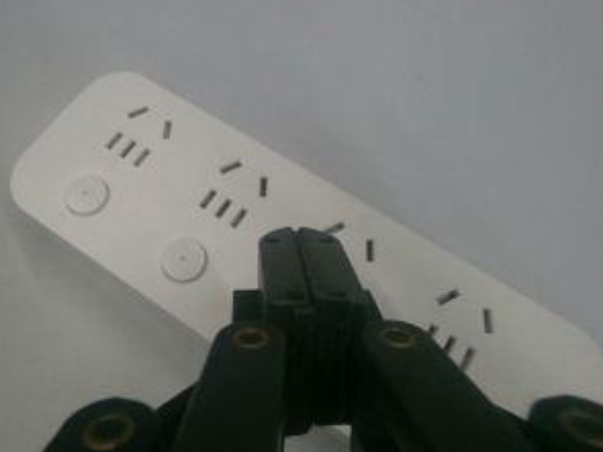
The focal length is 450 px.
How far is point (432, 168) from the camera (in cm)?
19.2
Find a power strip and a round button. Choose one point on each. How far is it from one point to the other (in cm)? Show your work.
Power strip: pixel (162, 191), depth ≈ 15.5 cm
Round button: pixel (184, 258), depth ≈ 14.5 cm
Gap in the image plane ≈ 2.5 cm
Depth gap = 15.5 − 14.5 = 1.0 cm
Total distance = √(gap in the image plane² + depth gap²) = √(2.5² + 1.0²) = 2.7 cm
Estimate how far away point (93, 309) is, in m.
0.173
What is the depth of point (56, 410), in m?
0.160
